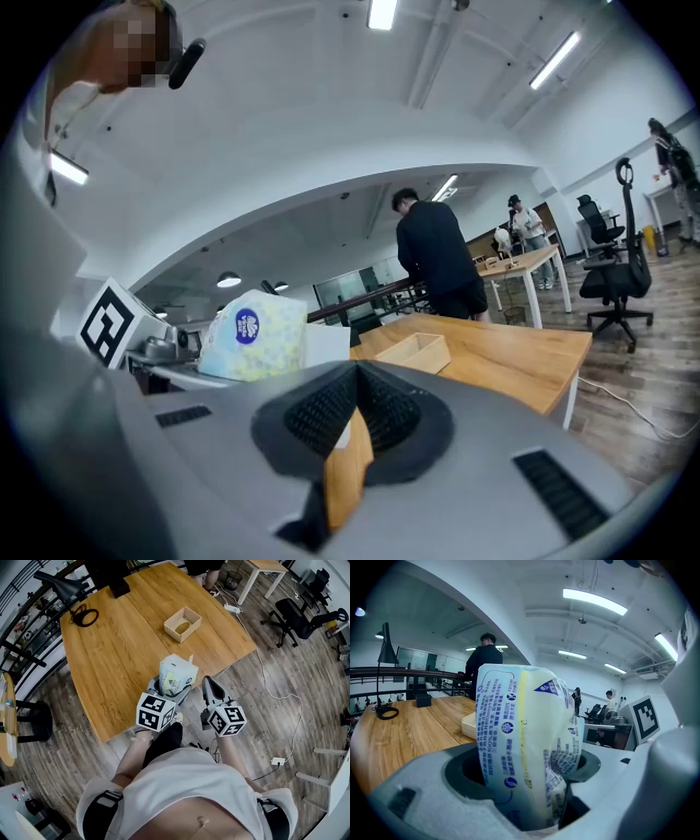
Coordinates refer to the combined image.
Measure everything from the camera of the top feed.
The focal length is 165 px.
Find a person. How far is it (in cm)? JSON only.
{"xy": [437, 257], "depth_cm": 106.9}
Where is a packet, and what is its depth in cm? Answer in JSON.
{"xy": [254, 339], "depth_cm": 10.8}
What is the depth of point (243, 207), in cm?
143.8
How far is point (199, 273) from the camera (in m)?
4.388
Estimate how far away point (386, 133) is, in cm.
165.5
